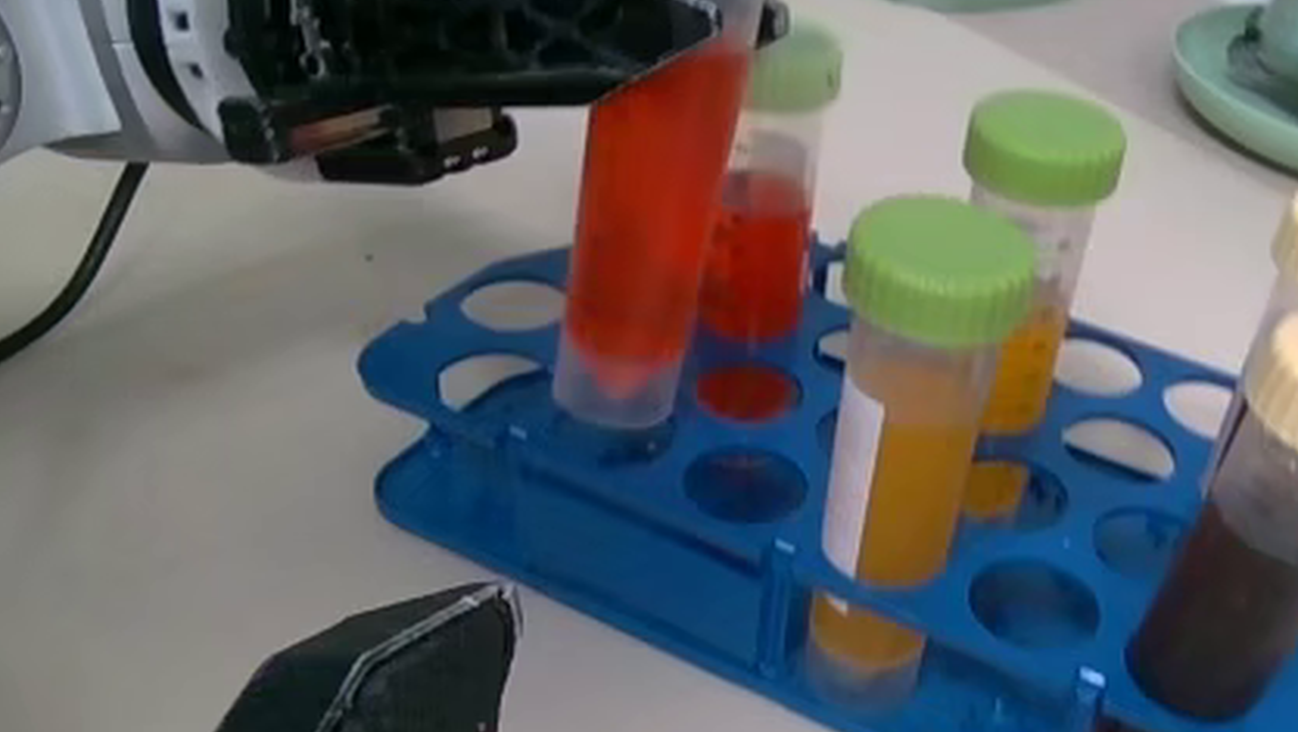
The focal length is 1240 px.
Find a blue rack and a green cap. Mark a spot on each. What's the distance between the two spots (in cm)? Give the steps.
Blue rack: at (677, 531), depth ≈ 27.5 cm
Green cap: at (941, 269), depth ≈ 21.6 cm
Difference in the image plane ≈ 7.0 cm
Depth difference = 27.5 − 21.6 = 5.9 cm
Straight-line distance = √(difference in the image plane² + depth difference²) = √(7.0² + 5.9²) = 9.2 cm
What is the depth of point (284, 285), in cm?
39.0
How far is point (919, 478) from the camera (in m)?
0.243
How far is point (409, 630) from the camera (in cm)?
8.2
